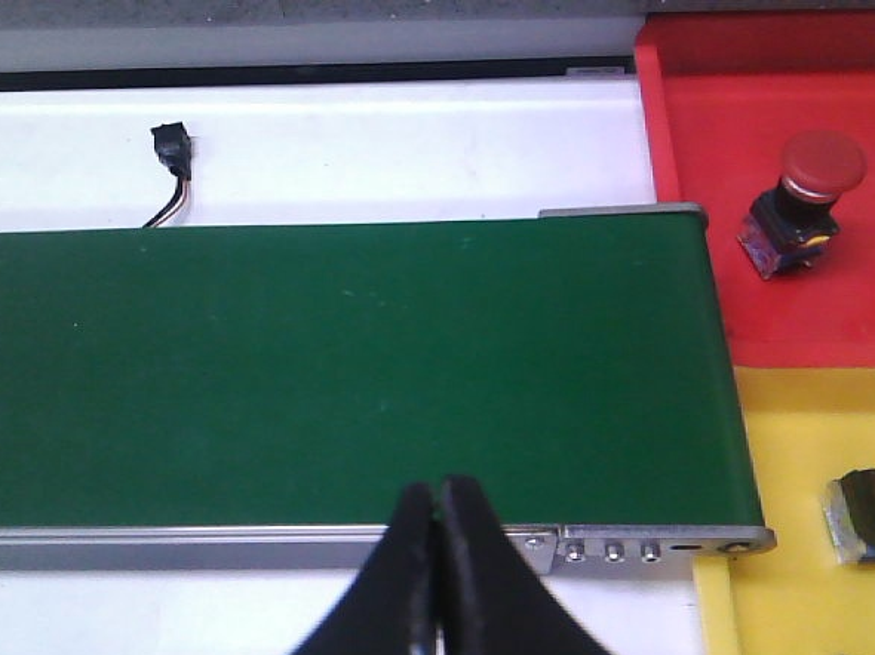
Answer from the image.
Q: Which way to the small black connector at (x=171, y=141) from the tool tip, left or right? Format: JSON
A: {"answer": "left"}
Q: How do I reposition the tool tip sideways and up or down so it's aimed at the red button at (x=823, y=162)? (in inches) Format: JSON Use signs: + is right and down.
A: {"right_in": 6.9, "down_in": -1.1}
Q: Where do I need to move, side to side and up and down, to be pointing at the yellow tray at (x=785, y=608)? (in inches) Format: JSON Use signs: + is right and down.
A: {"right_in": 5.8, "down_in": 6.0}
